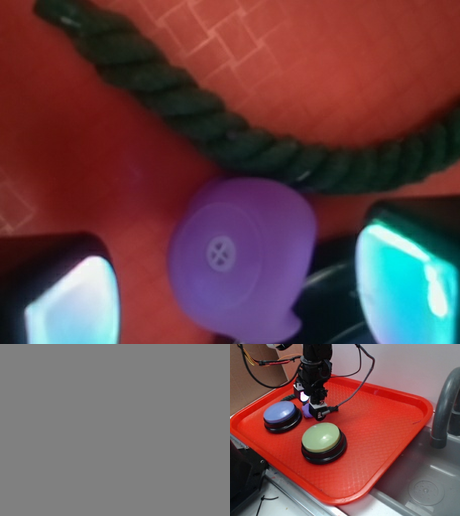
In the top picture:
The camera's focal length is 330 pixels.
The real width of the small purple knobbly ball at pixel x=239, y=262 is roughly 1 inch.
